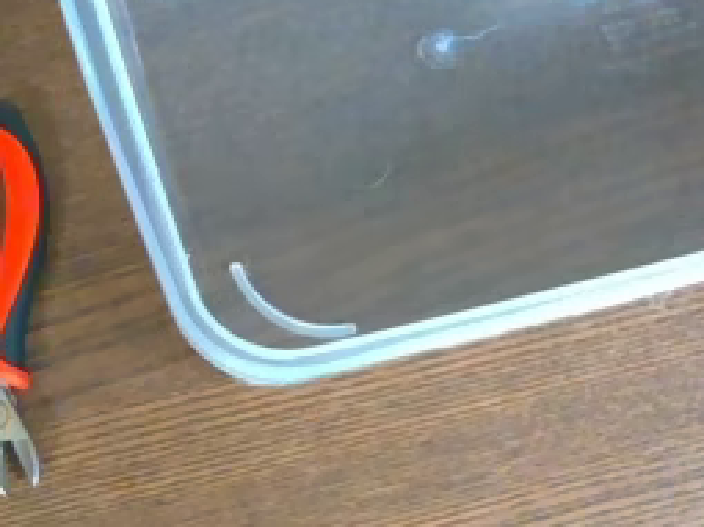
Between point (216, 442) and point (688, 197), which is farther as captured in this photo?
point (688, 197)

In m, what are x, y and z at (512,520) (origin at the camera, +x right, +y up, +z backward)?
(0.041, -0.068, -0.246)

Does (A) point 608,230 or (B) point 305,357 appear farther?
(A) point 608,230

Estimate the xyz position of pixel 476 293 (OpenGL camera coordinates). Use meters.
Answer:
(0.032, -0.009, -0.261)

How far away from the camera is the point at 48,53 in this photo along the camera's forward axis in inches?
10.38

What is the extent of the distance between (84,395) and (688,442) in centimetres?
16.2

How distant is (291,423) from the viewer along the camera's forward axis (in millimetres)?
244

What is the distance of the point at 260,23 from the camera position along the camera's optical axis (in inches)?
10.83

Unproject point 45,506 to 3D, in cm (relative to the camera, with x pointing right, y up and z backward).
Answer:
(-8.2, -6.5, -22.7)

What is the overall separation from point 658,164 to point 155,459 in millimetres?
163

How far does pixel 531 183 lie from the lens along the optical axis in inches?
10.73

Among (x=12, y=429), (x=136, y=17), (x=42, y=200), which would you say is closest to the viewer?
(x=12, y=429)

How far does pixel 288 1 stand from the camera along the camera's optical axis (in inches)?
10.96

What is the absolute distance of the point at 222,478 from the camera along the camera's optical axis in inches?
9.33

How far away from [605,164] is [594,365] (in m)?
0.058

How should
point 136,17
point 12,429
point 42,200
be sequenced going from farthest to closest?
point 136,17 → point 42,200 → point 12,429

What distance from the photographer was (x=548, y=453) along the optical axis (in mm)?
252

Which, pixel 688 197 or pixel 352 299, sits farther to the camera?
pixel 688 197

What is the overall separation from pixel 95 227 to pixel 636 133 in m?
0.155

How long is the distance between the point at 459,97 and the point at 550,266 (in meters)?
0.055

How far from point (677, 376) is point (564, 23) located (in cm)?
10.6

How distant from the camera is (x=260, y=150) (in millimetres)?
264

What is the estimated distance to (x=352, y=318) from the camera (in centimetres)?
25.4
